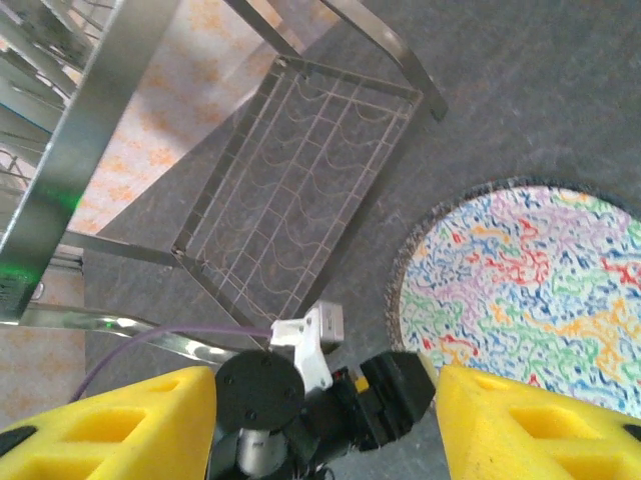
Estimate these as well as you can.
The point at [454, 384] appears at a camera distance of 8.1cm.
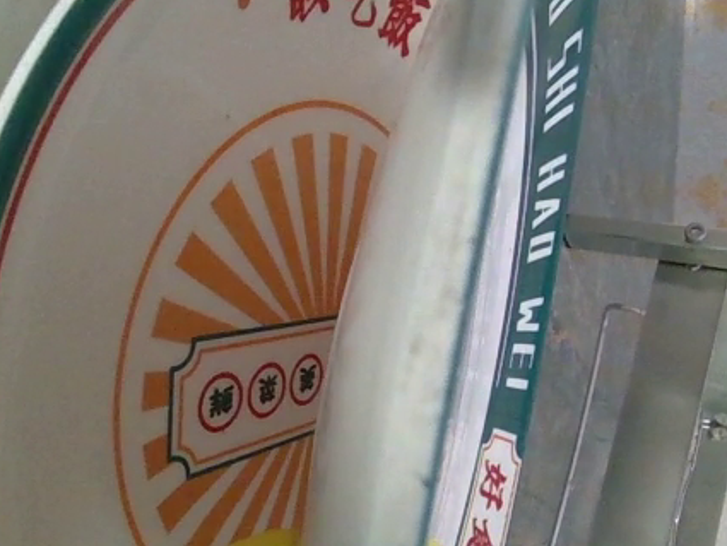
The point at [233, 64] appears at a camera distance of 11.6cm.
